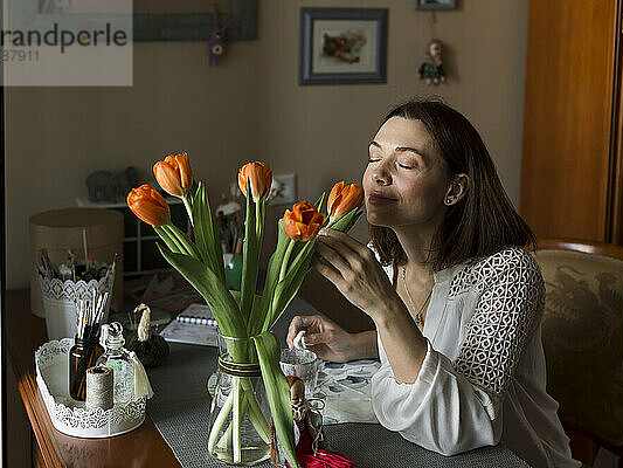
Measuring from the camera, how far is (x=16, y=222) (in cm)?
193

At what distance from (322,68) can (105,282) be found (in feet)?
2.98

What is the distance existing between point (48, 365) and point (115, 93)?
29.2 inches

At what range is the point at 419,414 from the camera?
1209mm

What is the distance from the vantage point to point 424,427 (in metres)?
1.21

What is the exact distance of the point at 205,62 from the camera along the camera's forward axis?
2.06 m

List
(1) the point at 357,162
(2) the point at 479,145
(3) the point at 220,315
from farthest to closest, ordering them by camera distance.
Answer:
(1) the point at 357,162 > (2) the point at 479,145 > (3) the point at 220,315

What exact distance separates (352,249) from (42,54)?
103cm

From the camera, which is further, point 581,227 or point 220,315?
point 581,227

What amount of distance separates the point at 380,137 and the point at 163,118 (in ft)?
2.60

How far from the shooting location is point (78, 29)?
1909mm

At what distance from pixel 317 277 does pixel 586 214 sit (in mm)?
781

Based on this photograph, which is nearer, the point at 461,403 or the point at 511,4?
the point at 461,403

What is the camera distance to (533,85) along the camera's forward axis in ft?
8.12

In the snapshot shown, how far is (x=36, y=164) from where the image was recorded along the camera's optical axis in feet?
6.31

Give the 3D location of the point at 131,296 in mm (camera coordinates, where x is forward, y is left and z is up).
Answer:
(1986, 413, -143)

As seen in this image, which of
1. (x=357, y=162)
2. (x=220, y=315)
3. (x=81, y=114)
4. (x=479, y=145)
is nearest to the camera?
(x=220, y=315)

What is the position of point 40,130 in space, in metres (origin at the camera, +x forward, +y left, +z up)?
(1.91, 0.60, 0.23)

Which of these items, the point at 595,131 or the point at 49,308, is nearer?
the point at 49,308

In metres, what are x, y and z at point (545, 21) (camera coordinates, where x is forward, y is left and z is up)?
(2.42, -0.65, 0.59)

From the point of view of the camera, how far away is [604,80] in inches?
88.9

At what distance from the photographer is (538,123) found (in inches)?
97.5

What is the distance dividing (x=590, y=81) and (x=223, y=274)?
1499 millimetres
